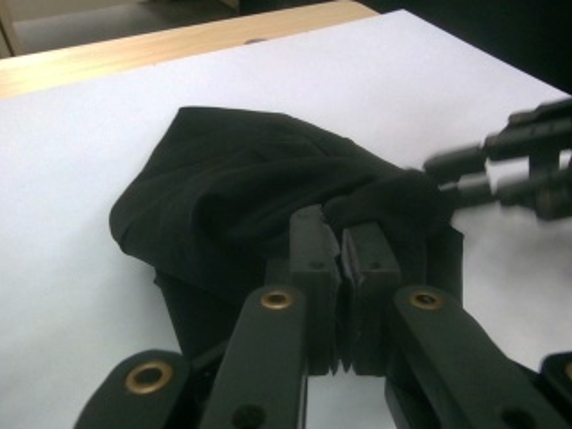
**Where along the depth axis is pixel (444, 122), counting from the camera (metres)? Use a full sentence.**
Along the camera's viewing axis, pixel (444, 122) is 0.381 metres out.

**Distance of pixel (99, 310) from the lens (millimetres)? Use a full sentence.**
In this image, the depth of pixel (99, 310) is roughly 201 millimetres.

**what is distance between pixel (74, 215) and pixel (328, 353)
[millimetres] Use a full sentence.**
In the real scene, pixel (74, 215) and pixel (328, 353) are separated by 213 millimetres, point to point.

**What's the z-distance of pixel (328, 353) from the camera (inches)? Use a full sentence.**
Pixel (328, 353) has a depth from the camera of 3.2 inches.

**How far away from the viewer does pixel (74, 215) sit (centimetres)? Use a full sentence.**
Relative to the camera, pixel (74, 215) sits at a depth of 23.9 centimetres.

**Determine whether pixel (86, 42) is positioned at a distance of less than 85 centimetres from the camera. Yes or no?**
no

